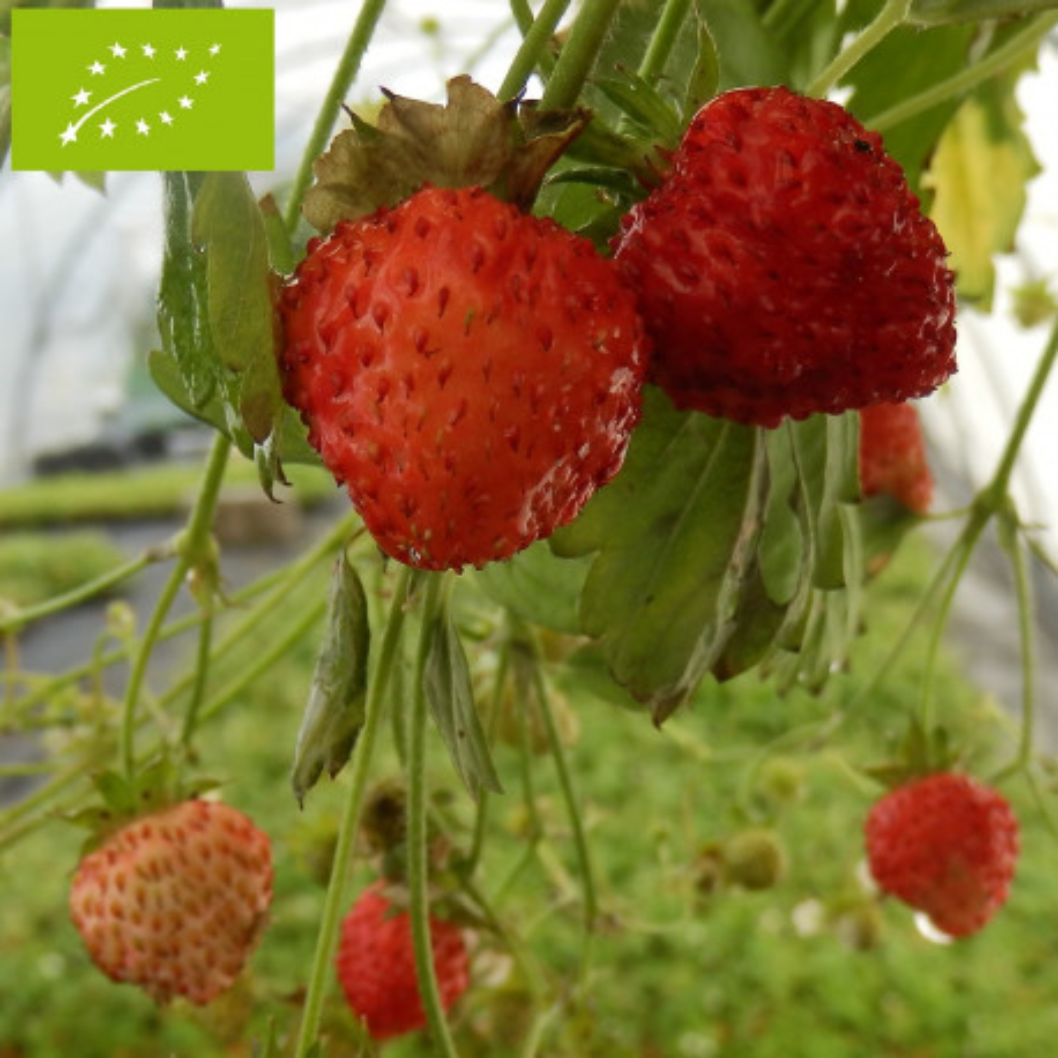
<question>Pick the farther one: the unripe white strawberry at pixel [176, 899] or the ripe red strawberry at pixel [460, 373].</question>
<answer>the unripe white strawberry</answer>
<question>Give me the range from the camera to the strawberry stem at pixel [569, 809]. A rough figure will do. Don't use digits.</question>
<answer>twenty-one centimetres</answer>
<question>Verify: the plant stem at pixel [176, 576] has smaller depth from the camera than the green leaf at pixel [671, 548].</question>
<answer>no</answer>
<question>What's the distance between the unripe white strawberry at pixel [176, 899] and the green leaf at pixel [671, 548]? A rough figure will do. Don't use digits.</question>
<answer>seven centimetres</answer>
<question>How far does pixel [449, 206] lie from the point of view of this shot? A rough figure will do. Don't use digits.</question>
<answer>twelve centimetres</answer>
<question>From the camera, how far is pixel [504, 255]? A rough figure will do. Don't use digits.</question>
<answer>twelve centimetres</answer>
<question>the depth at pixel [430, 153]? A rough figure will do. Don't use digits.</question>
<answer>twelve centimetres</answer>
